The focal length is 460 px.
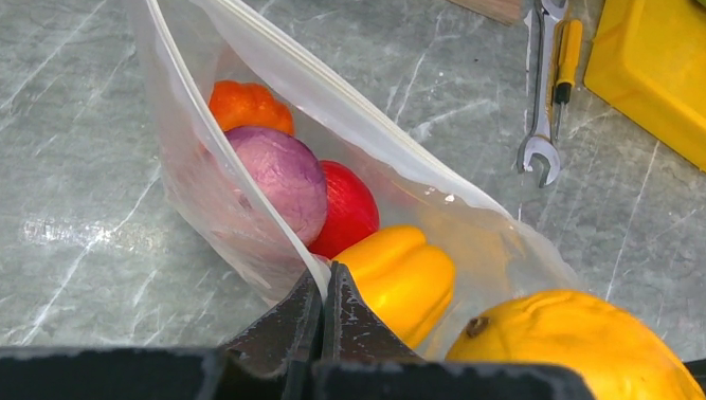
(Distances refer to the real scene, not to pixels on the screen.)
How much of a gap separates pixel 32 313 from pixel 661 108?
0.58 meters

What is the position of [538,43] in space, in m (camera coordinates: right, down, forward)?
(0.195, -0.164, 0.485)

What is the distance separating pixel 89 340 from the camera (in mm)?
291

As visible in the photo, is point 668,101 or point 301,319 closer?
point 301,319

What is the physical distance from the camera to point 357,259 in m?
0.25

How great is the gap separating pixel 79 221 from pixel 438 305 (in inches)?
9.44

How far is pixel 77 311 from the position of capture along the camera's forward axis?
0.29m

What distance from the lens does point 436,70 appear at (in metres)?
0.43

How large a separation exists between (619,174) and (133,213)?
0.48m

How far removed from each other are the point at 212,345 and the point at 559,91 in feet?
1.34

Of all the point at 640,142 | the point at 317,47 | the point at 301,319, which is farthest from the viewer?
the point at 640,142

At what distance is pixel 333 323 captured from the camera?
9.2cm

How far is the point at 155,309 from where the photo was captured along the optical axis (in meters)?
0.31

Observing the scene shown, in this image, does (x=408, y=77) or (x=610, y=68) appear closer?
(x=408, y=77)

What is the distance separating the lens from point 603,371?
92 mm

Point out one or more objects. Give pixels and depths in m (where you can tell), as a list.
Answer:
- zipper (210, 130)
- purple onion (282, 178): 0.223 m
- yellow pepper (400, 278): 0.251 m
- red fruit (347, 206)
- orange fruit (249, 106)
- zip-top bag (495, 247)

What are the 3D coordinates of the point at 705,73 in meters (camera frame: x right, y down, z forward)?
(0.445, -0.159, 0.579)

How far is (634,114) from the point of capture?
1.648 feet
